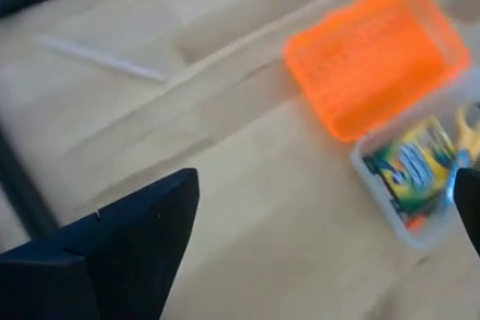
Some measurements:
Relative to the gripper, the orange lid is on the right.
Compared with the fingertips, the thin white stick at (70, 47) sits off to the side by 25.0 cm left.
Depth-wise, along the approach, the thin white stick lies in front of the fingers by 28.9 cm.
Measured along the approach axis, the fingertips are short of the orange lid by 36.6 cm.
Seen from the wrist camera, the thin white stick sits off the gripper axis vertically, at 0.6 cm up.
